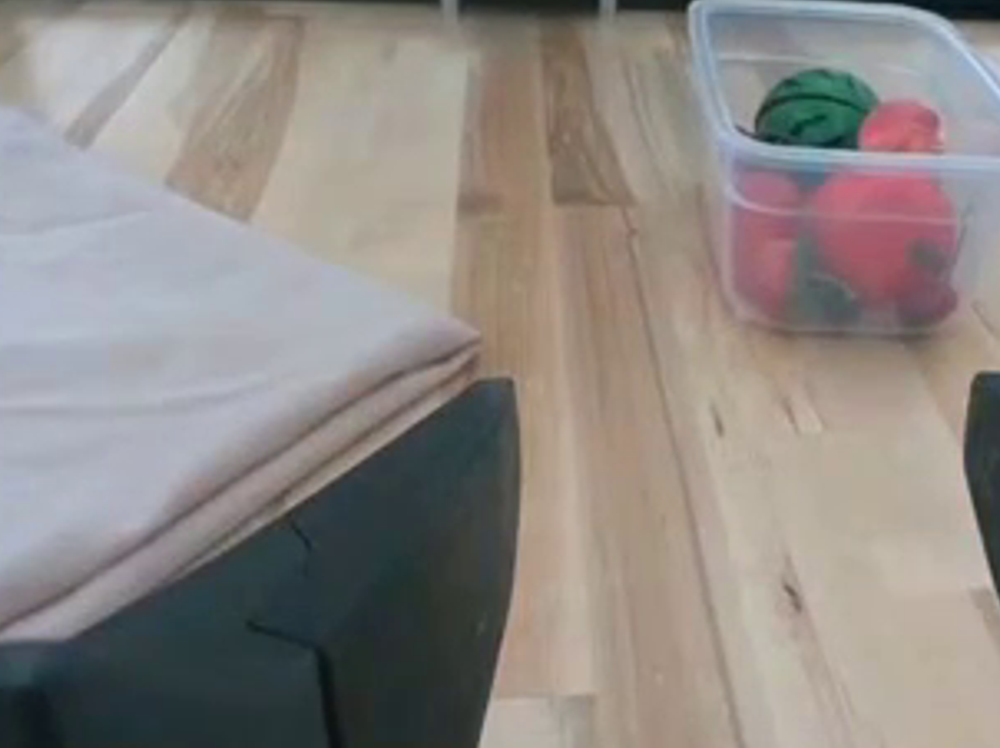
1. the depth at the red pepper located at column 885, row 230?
approximately 38.8cm
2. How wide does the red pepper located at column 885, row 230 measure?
approximately 5.1cm
